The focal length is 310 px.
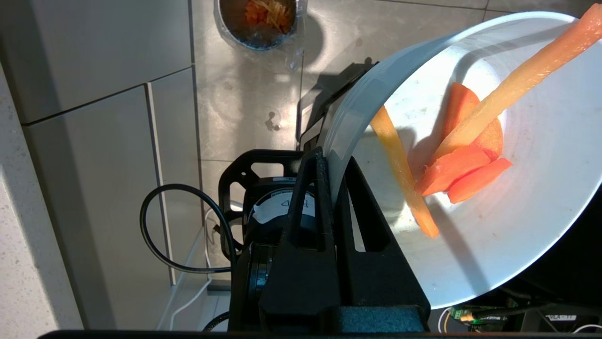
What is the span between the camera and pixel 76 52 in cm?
42.2

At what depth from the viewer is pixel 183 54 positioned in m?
0.84

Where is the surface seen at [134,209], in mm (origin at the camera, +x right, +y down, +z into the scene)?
(-332, 75, 616)

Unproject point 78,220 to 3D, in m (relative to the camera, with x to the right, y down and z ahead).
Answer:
(-0.319, 0.069, 0.442)

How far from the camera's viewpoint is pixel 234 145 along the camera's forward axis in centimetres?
112.8

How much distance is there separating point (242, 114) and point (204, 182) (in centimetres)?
31.7

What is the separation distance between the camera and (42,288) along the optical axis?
14.21 inches

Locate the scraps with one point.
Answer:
[458, 160]

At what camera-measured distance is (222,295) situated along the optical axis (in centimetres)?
136.7

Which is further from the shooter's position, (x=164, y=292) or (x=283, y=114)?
(x=283, y=114)

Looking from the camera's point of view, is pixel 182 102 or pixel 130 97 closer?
pixel 130 97

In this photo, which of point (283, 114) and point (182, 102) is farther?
point (283, 114)

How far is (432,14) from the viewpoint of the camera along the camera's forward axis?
93.7cm

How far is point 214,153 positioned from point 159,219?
442mm

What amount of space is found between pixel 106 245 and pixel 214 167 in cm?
66.3

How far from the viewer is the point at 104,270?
51.6 cm

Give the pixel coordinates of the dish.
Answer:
(517, 226)

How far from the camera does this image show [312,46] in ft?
3.20

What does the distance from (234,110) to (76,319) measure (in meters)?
0.77
